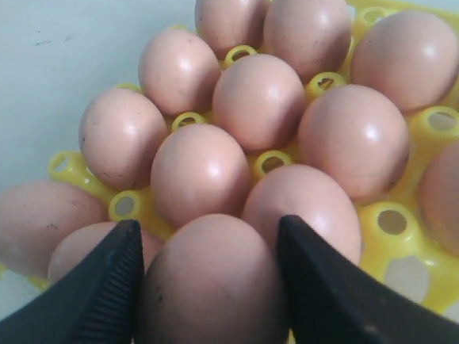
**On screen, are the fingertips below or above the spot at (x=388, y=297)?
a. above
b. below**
a.

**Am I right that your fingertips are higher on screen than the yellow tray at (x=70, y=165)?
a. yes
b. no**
b.

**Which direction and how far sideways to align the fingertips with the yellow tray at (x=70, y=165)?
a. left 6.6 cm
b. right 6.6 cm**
a.

